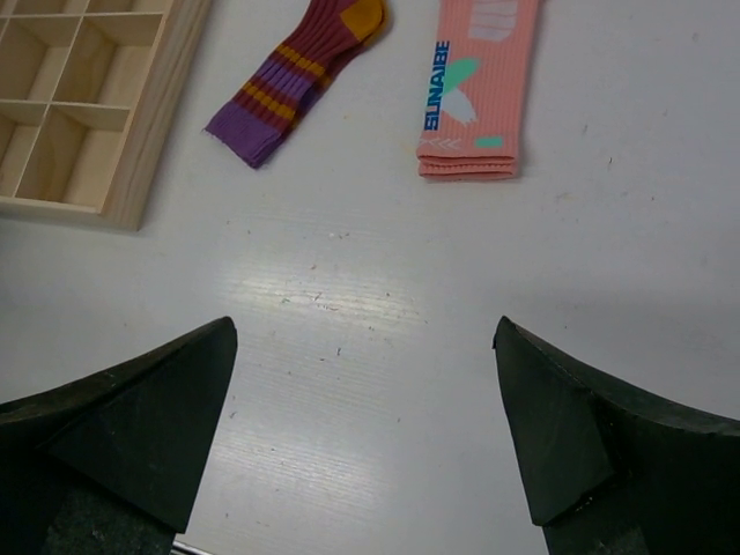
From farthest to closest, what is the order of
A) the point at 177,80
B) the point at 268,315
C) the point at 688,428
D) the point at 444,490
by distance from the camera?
the point at 177,80 → the point at 268,315 → the point at 444,490 → the point at 688,428

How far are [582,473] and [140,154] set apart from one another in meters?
0.485

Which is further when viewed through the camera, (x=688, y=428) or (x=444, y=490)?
(x=444, y=490)

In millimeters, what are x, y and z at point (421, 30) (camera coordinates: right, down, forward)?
(41, -239, 441)

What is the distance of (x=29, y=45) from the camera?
542 millimetres

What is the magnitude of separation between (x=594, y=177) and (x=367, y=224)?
193 mm

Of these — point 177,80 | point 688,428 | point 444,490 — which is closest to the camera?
point 688,428

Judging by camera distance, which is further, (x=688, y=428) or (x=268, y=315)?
(x=268, y=315)

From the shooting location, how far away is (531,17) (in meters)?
0.397

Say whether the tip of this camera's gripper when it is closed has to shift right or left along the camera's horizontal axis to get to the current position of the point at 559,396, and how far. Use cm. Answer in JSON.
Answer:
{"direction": "right", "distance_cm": 4.3}

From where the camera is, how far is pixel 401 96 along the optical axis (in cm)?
42.8

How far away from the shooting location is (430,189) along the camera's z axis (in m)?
0.399

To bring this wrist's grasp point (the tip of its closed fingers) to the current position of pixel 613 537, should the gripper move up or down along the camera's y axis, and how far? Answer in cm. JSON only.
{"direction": "down", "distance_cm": 2.6}

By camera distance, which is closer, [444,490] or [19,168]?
[444,490]

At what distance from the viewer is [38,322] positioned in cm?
46.7

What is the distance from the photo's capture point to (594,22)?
401 millimetres

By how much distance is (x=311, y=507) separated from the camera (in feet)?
1.175

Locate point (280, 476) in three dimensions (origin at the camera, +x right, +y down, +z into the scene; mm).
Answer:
(-81, 165, 370)

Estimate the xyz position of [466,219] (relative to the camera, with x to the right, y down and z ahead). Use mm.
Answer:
(74, -48, 385)

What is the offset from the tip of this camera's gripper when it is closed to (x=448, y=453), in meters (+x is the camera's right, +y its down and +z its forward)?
(0.057, 0.117, 0.195)

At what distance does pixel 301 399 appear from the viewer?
38.1 cm

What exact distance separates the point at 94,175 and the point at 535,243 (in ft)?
1.519

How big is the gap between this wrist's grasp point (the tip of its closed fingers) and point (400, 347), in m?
0.227

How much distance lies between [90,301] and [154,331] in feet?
0.286

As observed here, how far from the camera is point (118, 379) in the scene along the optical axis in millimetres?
93

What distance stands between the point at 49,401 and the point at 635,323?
0.356 metres

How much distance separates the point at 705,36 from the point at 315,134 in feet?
1.137
